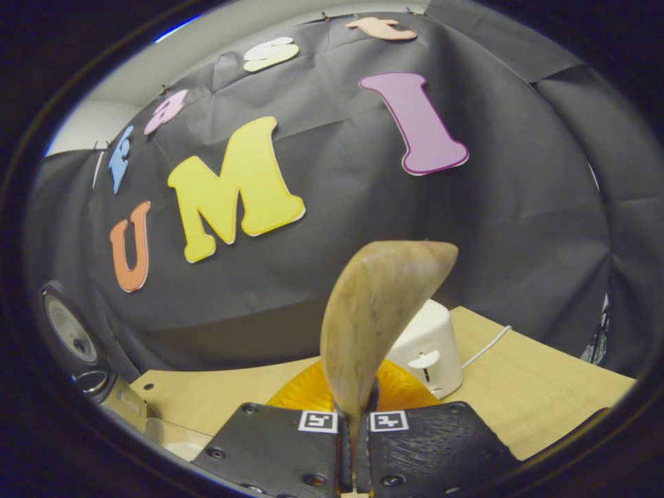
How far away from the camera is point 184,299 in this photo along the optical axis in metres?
0.474

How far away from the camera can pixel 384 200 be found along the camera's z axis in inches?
16.60

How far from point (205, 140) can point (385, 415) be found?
28.34 inches

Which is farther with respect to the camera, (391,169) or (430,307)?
(391,169)

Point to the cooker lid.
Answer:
[72, 330]

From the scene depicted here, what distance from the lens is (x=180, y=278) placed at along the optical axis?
0.480 m

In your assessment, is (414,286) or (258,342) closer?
(414,286)

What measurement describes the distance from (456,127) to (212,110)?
2.361ft

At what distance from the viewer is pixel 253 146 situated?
1.515 ft

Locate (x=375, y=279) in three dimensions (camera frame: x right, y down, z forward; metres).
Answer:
(0.013, 0.011, 0.066)

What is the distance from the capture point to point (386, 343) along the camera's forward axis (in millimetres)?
68

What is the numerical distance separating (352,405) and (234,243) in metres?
0.469

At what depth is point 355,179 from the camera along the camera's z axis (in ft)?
1.399

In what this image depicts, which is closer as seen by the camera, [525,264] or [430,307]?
[430,307]

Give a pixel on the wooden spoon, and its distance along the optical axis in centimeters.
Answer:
(376, 311), 6.5 centimeters

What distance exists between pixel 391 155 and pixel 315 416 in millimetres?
472

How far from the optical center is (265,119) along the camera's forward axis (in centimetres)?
46.3

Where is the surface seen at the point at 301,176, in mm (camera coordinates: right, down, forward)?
(-67, -172, 443)

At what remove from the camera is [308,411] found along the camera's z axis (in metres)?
0.064
